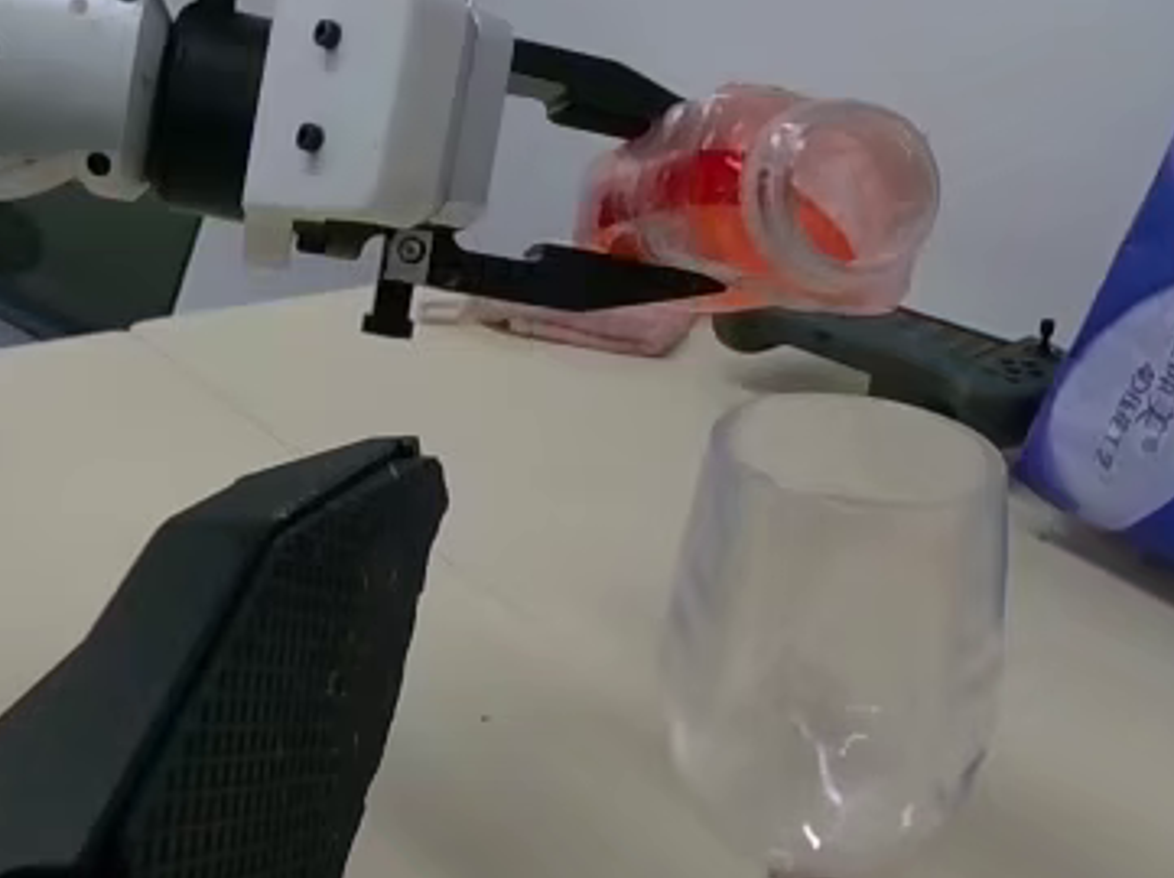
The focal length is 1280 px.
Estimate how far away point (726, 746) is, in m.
0.25
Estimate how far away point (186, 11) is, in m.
0.29
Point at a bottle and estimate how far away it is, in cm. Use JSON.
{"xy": [795, 196], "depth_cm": 26.9}
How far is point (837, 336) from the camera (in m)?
0.71
